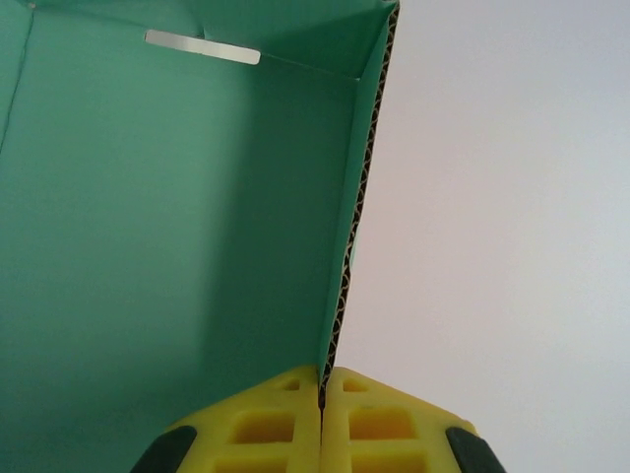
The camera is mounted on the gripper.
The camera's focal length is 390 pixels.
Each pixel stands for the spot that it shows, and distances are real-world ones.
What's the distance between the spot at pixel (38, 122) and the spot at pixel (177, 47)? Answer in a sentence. The real-world distance between the spot at pixel (38, 122) and the spot at pixel (177, 47) is approximately 4.6 centimetres.
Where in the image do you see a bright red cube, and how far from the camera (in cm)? This image doesn't seem to have a bright red cube in it.
